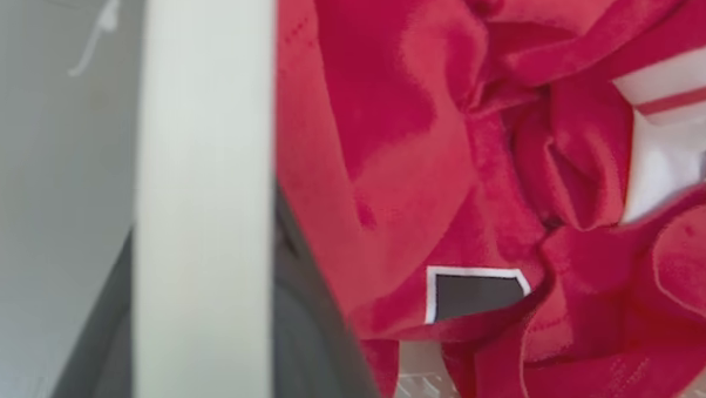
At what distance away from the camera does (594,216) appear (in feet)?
0.66

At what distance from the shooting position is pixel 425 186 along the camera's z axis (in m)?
0.16

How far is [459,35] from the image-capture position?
15.2 cm

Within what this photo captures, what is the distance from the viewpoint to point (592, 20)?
168 mm

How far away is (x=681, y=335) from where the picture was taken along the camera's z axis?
19.6cm
